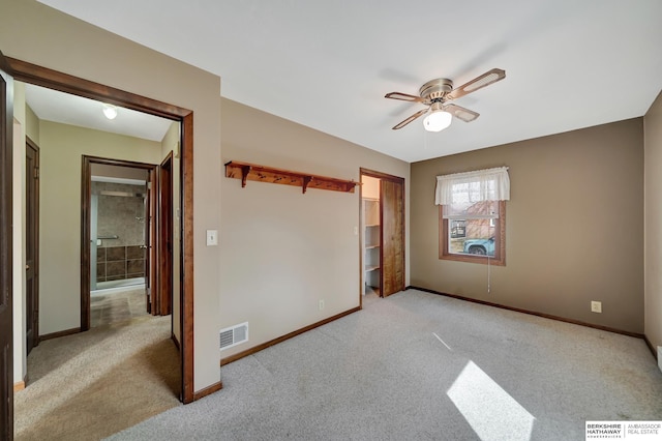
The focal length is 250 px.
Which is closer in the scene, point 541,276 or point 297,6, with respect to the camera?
point 297,6

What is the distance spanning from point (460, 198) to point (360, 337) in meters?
2.74

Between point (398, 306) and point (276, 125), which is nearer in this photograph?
point (276, 125)

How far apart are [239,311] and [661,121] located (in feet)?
13.5

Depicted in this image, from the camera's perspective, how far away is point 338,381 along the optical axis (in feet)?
6.59

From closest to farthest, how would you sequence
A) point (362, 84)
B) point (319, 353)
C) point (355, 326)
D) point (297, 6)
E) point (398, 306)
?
point (297, 6) < point (362, 84) < point (319, 353) < point (355, 326) < point (398, 306)

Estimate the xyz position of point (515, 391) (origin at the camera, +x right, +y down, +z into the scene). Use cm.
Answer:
(140, 130, 188)

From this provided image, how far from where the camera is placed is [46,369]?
215 centimetres

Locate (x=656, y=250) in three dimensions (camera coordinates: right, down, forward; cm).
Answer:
(305, 28, 232)

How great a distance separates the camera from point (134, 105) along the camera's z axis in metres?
1.55

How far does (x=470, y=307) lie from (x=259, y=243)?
10.6 ft

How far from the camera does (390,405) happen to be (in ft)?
5.75

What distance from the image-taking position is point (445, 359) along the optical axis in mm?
2328

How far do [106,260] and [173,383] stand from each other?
197 inches

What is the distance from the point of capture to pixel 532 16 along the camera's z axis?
4.48 ft

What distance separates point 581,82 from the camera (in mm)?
2018

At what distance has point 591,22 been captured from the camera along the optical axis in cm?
141

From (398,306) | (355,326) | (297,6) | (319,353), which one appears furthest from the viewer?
(398,306)

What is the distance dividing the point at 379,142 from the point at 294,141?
4.37ft

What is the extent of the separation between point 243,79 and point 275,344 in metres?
2.51

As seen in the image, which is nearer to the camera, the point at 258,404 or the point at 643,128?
the point at 258,404

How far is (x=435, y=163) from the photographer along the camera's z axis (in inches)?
172

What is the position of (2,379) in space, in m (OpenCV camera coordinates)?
(-1.40, 0.68, 1.06)
